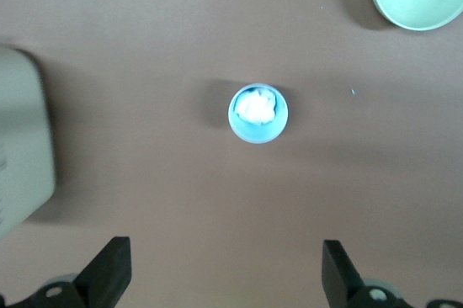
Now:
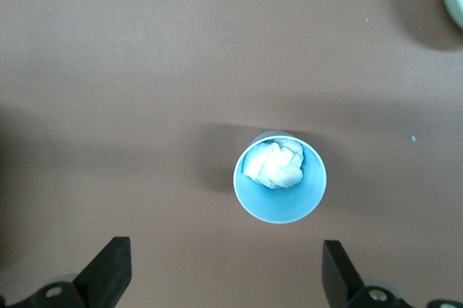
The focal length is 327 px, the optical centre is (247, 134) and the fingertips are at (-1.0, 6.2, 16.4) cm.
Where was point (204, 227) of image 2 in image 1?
[207, 153]
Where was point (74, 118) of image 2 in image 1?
[114, 74]
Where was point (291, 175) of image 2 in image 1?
[267, 113]
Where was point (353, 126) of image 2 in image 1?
[311, 82]
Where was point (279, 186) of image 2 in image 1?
[259, 121]
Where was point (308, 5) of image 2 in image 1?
out of view
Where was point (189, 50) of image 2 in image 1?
[197, 27]
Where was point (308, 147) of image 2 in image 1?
[278, 94]
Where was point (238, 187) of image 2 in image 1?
[231, 120]
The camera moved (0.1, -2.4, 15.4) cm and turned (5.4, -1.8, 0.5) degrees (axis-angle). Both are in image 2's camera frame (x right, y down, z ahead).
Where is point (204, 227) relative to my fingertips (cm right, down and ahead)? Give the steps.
Match in image 1: (207, 153)
Lens distortion: small
With the camera's turn undone = (207, 153) rotated by (-5.4, 1.8, -0.5) degrees = (217, 184)
Disparity in y = 184 - 227 = -43 px
Pixels from centre = 184 - 134 = 50 px
Depth = (focal length * move down - pixels from centre * move ahead) / disparity = (327 * (-2.4) - 50 * 15.4) / (-43) = (-784.8 - 770) / (-43) = -1554.8 / (-43) = 36.2 cm
Right of the camera = (x - centre x) * depth / focal length = (204 - 247) * 36.2 / 327 = -4.8 cm
Down from the camera = (y - centre y) * depth / focal length = (227 - 134) * 36.2 / 327 = 10.3 cm
From the fingertips = (right, down, depth) - fingertips = (-4.8, 10.3, 36.2) - (-1.0, 6.2, 16.4) = (-3.8, 4.1, 19.8) cm
Would closing now pinch that exact spot? no
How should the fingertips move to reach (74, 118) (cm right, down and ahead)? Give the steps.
Match in image 1: (114, 74)
Lens distortion: small
With the camera's turn undone = (114, 74) rotated by (-5.4, 1.8, -0.5) degrees = (127, 107)
Disparity in x = 127 - 74 = 53 px
Pixels from centre = 127 - 247 = -120 px
Depth = (focal length * move right - pixels from centre * move ahead) / disparity = (327 * 0.1 - (-120) * 15.4) / 53 = (32.7 - (-1848)) / 53 = 1880.7 / 53 = 35.5 cm
Right of the camera = (x - centre x) * depth / focal length = (74 - 247) * 35.5 / 327 = -18.8 cm
Down from the camera = (y - centre y) * depth / focal length = (118 - 134) * 35.5 / 327 = -1.7 cm
From the fingertips = (right, down, depth) - fingertips = (-18.8, -1.7, 35.5) - (-1.0, 6.2, 16.4) = (-17.8, -7.9, 19.1) cm
Would closing now pinch that exact spot? no
